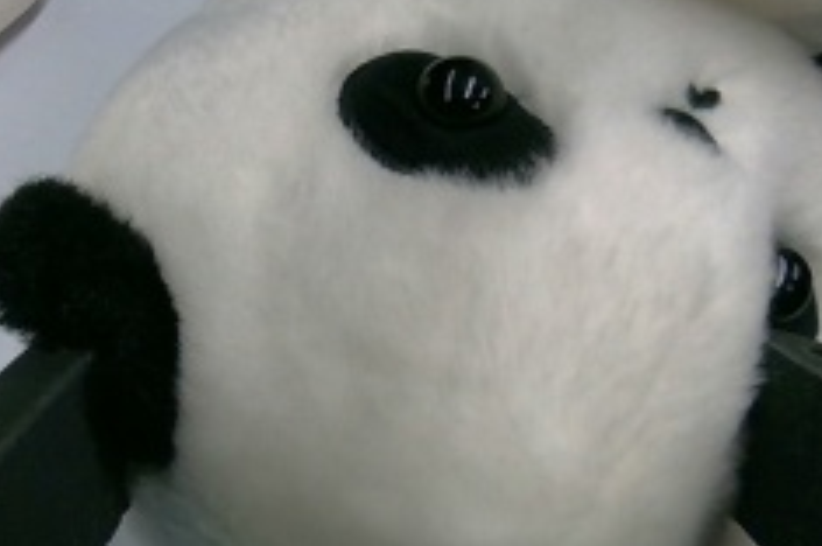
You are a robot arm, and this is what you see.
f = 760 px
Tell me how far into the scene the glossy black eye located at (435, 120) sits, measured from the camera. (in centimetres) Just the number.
8.1
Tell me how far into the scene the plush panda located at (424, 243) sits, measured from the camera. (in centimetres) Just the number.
8.5
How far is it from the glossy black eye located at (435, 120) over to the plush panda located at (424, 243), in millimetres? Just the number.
13
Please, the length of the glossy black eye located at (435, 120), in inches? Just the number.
0.9
